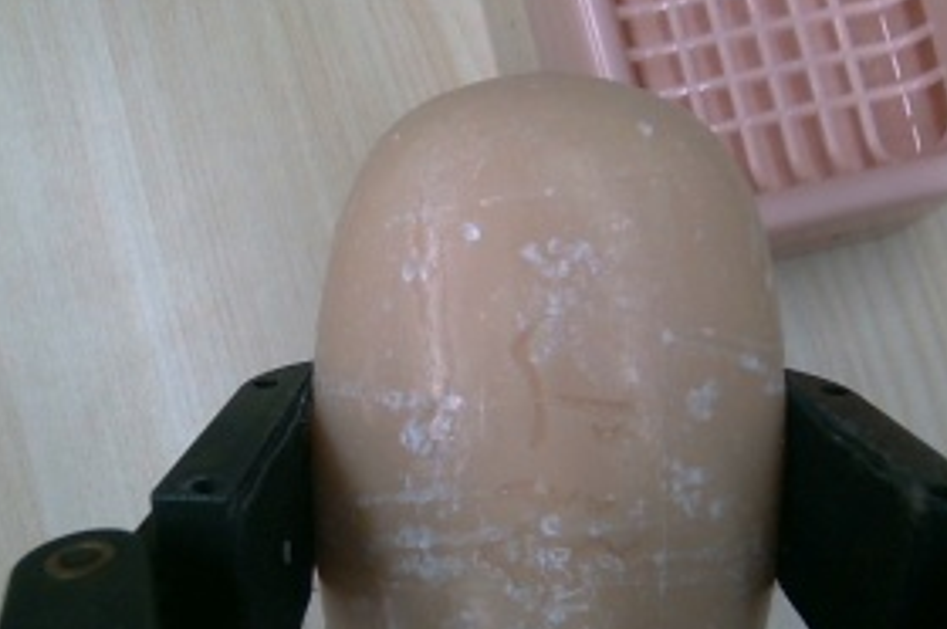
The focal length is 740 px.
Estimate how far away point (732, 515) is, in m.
0.073
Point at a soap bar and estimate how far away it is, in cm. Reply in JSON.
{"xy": [549, 390], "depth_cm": 6.8}
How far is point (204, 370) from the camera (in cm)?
16.6
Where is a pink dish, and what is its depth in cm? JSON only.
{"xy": [847, 59], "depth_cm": 15.6}
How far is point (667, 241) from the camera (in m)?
0.070
